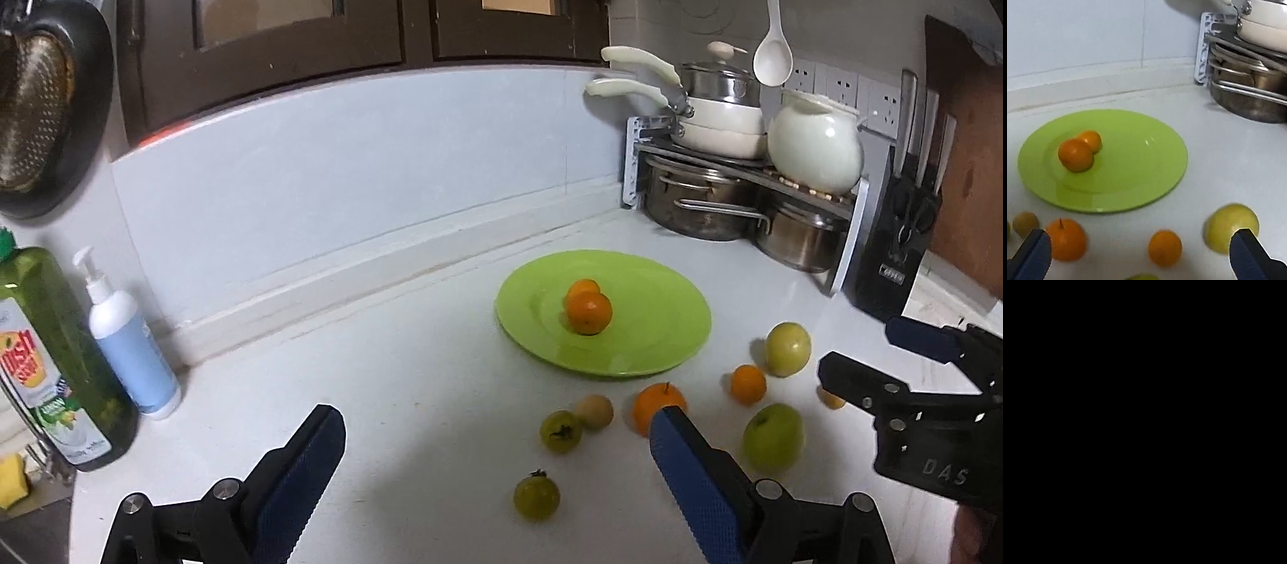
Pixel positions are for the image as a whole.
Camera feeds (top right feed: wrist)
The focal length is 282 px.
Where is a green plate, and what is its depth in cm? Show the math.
Pixel: (1160, 159)
Edges: (1017, 161), (1188, 161)
Apparent span = 1188 - 1017 = 171 px
Actual span: about 21.8 cm
Depth = focal length * actual span / apparent span = 282 * 21.8 / 171 = 36.0 cm
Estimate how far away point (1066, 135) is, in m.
0.407
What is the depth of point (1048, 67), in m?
0.487
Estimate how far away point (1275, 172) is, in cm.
37.0
